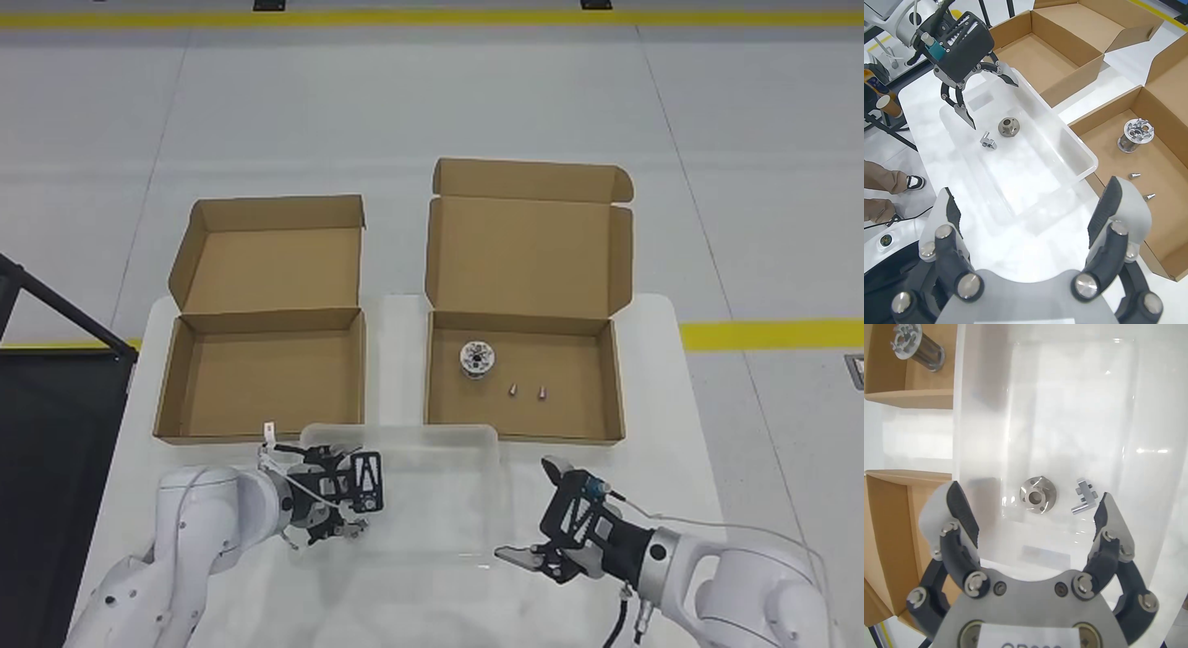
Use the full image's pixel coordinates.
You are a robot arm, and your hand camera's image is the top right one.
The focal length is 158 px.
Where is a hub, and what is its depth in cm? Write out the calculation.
Position in the image: (1007, 127)
Opposite edges: (998, 127), (1019, 127)
Apparent size = 1019 - 998 = 21 px
Physical size: about 5.5 cm
Distance from the camera = focal length * physical size / apparent size = 158 * 5.5 / 21 = 41.4 cm
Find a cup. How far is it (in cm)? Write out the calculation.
Position in the image: (889, 106)
Opposite edges: (880, 98), (898, 117)
Apparent size = sqrt((898 - 880)^2 + (117 - 98)^2) = 26 px
Physical size: about 11.9 cm
Distance from the camera = focal length * physical size / apparent size = 158 * 11.9 / 26 = 72.3 cm
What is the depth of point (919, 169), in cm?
113.5
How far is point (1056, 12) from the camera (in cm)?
47.2
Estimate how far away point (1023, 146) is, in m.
0.387
